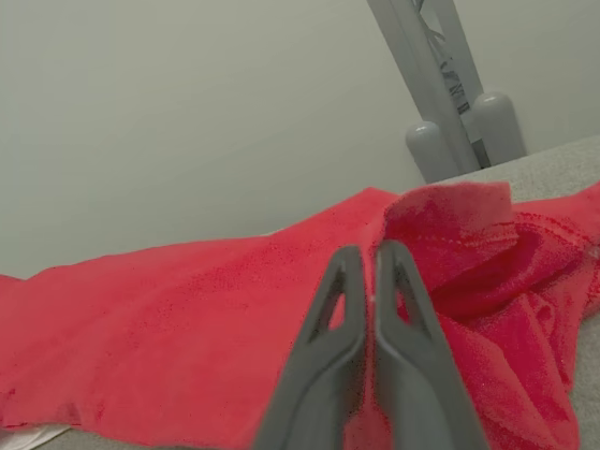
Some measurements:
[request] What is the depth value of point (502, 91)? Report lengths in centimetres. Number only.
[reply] 49.5
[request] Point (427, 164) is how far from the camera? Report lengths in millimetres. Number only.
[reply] 560
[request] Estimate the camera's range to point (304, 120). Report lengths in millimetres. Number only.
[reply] 559
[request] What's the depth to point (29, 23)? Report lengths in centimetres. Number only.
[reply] 55.5
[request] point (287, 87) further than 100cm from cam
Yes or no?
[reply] No
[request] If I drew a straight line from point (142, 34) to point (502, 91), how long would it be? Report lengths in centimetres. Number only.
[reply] 35.6
